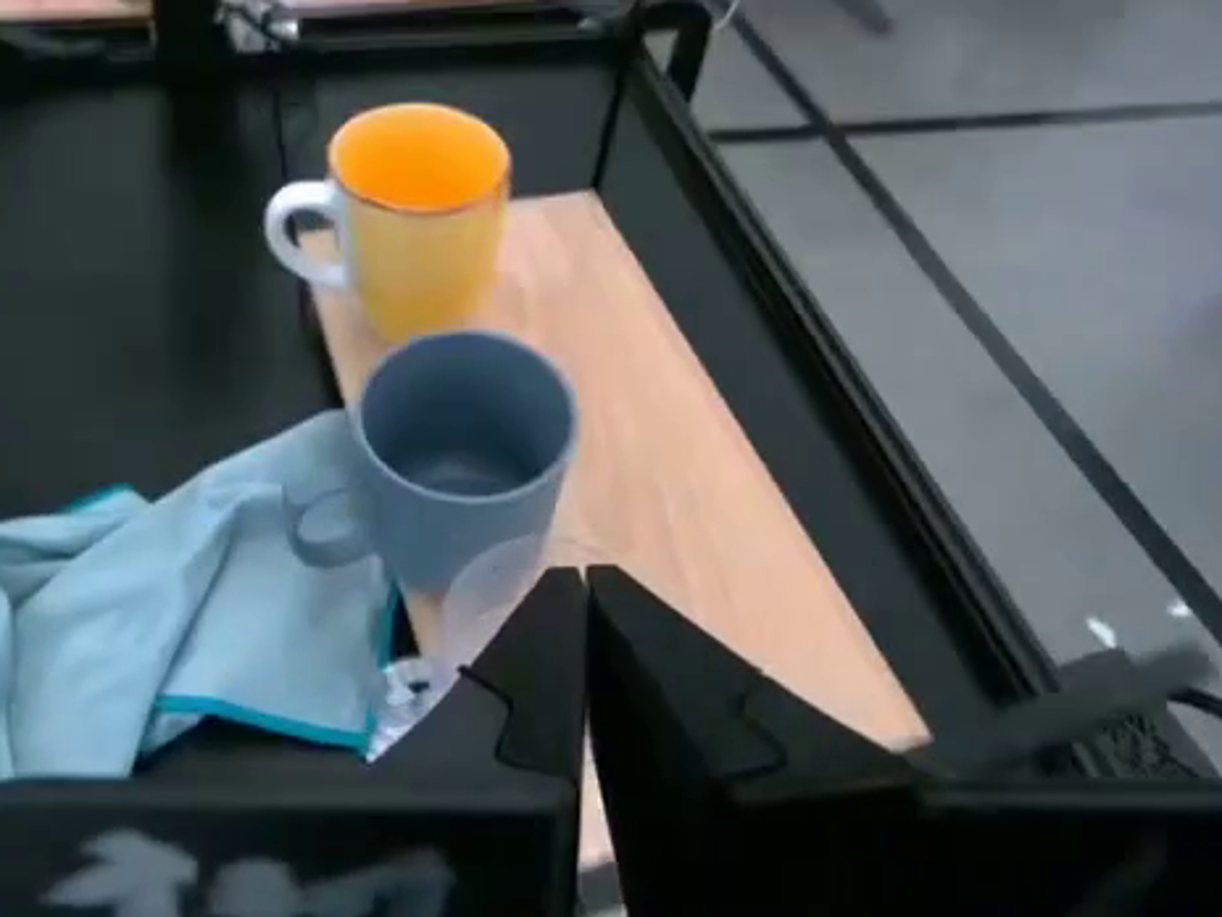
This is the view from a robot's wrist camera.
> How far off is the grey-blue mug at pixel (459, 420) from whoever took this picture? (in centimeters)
It's roughly 38.2cm from the lens.
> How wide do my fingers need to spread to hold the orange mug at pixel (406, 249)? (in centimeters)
Maybe 9.7cm.
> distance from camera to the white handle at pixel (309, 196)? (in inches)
Looks like 15.7in.
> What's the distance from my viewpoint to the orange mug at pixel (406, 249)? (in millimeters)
That's 393mm.
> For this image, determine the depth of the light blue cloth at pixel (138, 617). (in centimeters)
It's roughly 37.2cm from the lens.
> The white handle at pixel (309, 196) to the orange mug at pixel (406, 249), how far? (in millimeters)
I get 54mm.
